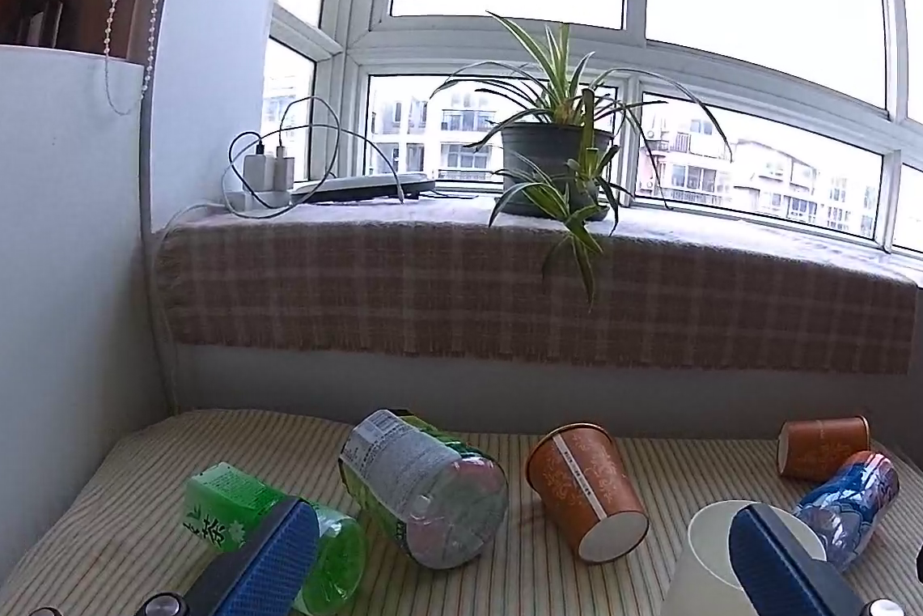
Q1. Shifting my gaze from the large orange paper cup @ (582, 485) to the green bottle @ (227, 503) in this shot, do my eyes move right or left?
A1. left

Q2. To shift a digital zoom from framing the large orange paper cup @ (582, 485) to framing the green bottle @ (227, 503), which horizontal direction must the view pan in the image, right or left?
A2. left

